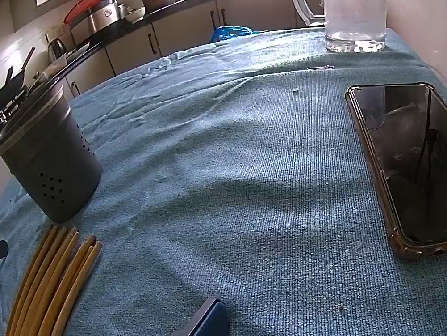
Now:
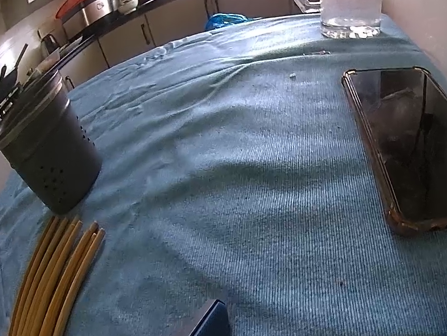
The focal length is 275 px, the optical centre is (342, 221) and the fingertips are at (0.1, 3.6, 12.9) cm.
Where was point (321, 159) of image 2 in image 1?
[322, 178]
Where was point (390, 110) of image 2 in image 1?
[394, 126]
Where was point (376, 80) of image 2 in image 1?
[380, 96]
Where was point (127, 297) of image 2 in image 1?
[122, 313]
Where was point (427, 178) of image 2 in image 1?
[431, 196]
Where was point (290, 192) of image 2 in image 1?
[289, 211]
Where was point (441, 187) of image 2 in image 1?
[446, 207]
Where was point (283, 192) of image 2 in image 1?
[283, 211]
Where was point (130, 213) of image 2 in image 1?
[127, 227]
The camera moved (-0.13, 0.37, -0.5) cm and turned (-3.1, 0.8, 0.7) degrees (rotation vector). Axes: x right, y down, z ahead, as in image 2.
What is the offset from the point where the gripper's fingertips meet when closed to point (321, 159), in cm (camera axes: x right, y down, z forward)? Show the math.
Match in image 1: (322, 178)
Lens distortion: small
Corrected for the turn = (322, 178) rotated by (3.1, -0.8, -0.7) degrees = (317, 163)
Shift in x = 317 − 321 = -4 px, too small to triangulate
Depth by eye ≈ 16.3 cm
Right of the camera = (x − centre x) × depth / focal length = (321 − 342) × 16.3 / 275 = -1.2 cm
Down from the camera = (y − centre y) × depth / focal length = (159 − 221) × 16.3 / 275 = -3.7 cm
Offset = (right, down, depth) − fingertips = (-1.2, -3.7, 16.3) − (0.1, 3.6, 12.9) = (-1.3, -7.3, 3.4) cm
Between the fingers? no
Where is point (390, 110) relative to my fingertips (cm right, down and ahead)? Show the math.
Match in image 1: (394, 126)
Lens distortion: small
Corrected for the turn = (394, 126) rotated by (3.1, -0.8, -0.7) degrees = (390, 109)
Shift in y = 109 − 110 = -1 px, too small to triangulate
Depth by eye ≈ 18.0 cm
Right of the camera ≈ 3.3 cm
Down from the camera ≈ -7.8 cm
Offset = (right, down, depth) − fingertips = (3.3, -7.8, 18.0) − (0.1, 3.6, 12.9) = (3.2, -11.4, 5.1) cm
Between the fingers? no
